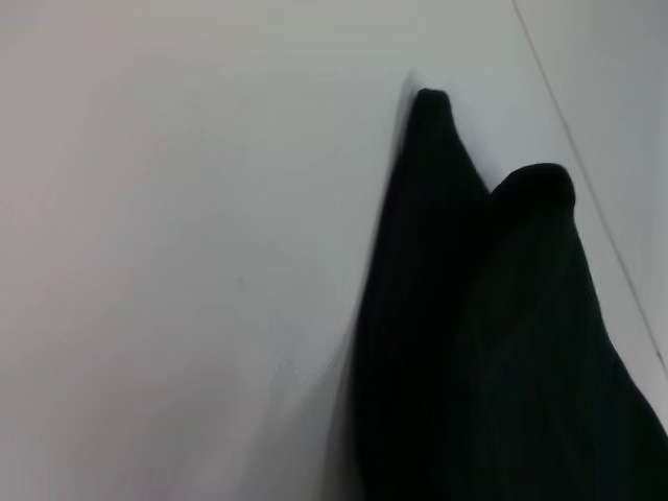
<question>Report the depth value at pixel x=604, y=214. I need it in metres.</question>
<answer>I'd say 0.472 metres.</answer>
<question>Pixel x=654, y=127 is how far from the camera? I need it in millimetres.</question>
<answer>Looks like 665 millimetres.</answer>
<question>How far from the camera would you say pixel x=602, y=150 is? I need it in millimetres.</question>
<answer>About 484 millimetres.</answer>
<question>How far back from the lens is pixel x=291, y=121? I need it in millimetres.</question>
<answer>Its depth is about 201 millimetres.</answer>
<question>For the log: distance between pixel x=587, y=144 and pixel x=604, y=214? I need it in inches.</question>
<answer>They're about 2.3 inches apart.</answer>
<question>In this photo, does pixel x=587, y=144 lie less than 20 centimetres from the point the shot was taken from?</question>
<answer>no</answer>
